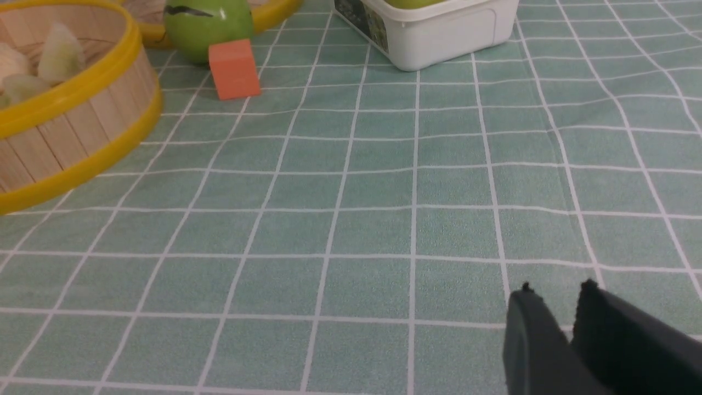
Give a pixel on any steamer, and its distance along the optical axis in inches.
(71, 132), 12.9 in
